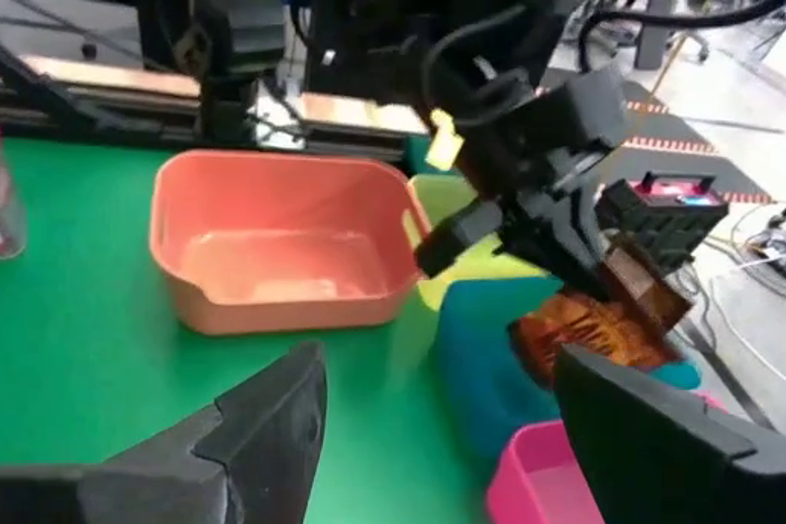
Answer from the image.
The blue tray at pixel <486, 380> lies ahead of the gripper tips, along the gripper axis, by 0.197 metres.
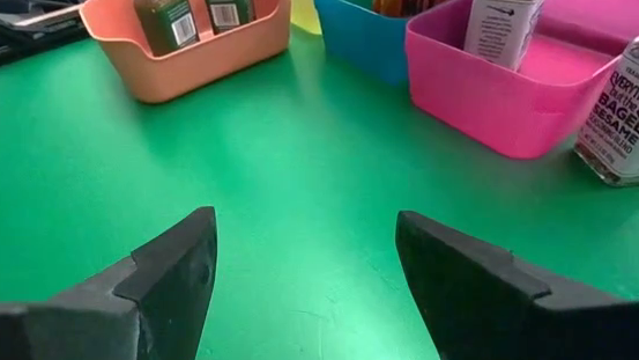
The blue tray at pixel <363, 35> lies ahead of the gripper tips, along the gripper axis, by 0.259 metres.
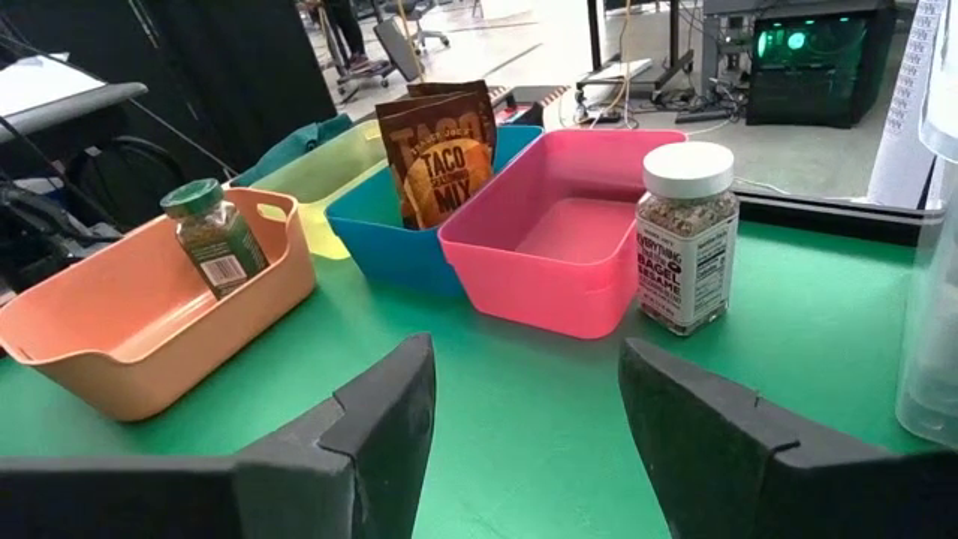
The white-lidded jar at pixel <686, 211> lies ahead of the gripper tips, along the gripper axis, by 0.156 metres.
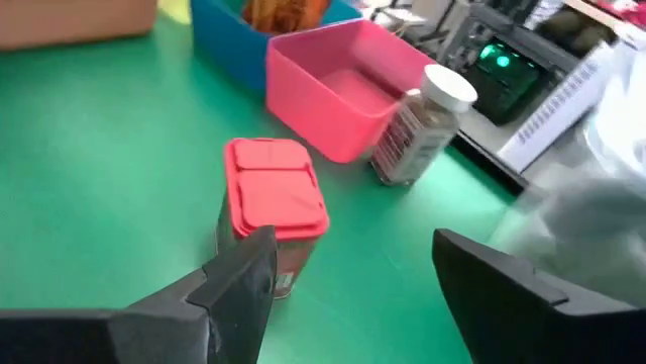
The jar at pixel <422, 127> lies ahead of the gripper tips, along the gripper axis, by 0.174 metres.
